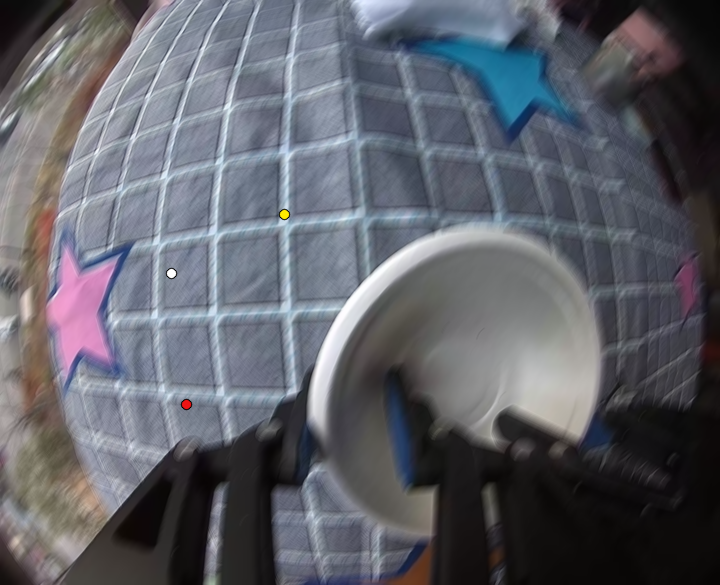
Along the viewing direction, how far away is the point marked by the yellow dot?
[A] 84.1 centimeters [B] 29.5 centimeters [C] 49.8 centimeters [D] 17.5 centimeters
D
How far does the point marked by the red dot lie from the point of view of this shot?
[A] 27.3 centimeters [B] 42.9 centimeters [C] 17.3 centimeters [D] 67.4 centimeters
C
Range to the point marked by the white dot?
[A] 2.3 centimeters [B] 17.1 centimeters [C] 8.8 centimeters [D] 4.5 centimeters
B
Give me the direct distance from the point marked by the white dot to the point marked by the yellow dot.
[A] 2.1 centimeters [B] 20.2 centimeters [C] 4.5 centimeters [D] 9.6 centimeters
D
